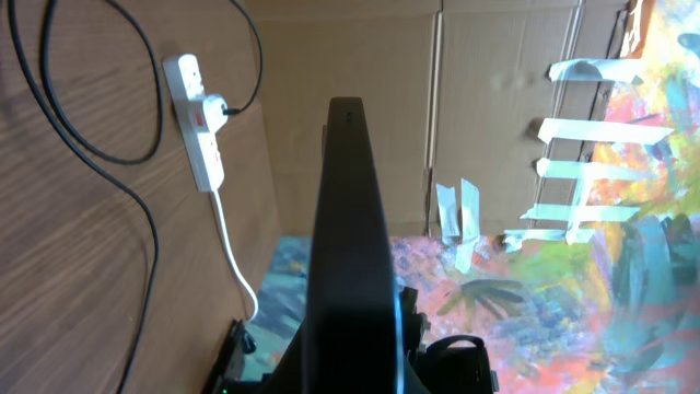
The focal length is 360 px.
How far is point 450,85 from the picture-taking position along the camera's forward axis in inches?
34.46

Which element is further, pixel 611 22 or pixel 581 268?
pixel 581 268

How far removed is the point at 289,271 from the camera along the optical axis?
1.178m

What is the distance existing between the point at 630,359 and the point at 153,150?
5.421ft

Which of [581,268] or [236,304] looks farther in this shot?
[581,268]

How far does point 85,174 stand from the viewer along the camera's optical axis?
0.348 m

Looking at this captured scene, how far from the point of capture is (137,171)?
0.426m

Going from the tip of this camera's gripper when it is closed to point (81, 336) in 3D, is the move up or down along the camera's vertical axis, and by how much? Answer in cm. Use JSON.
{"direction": "down", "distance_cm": 10.0}

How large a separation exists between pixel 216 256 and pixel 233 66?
390 millimetres

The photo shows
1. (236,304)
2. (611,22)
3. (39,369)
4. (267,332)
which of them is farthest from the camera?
(267,332)

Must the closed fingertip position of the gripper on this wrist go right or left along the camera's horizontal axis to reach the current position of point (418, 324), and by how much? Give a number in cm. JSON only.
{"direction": "right", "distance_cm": 4.5}

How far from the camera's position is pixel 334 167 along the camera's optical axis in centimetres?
9.1

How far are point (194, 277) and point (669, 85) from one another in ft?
3.724

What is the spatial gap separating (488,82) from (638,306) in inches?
37.50

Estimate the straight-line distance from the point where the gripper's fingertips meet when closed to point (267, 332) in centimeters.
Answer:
132.2

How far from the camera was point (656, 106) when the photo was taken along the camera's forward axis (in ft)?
2.885

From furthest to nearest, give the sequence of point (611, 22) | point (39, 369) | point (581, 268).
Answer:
point (581, 268), point (611, 22), point (39, 369)

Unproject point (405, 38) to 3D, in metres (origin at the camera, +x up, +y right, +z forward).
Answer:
(0.374, 0.128, 0.834)

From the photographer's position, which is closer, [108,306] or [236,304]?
[108,306]

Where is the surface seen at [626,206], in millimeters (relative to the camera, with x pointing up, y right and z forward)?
(-24, 792, 1012)

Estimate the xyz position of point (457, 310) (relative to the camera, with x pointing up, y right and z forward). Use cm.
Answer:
(-38.8, 36.8, 122.4)

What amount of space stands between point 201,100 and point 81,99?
16.7 cm

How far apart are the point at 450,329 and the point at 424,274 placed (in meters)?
0.279

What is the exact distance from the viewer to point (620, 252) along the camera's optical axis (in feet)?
3.566

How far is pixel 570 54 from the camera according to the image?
32.54 inches

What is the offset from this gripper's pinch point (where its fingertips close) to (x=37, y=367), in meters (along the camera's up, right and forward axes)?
(-0.108, -0.262, 0.201)

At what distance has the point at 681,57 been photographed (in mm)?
826
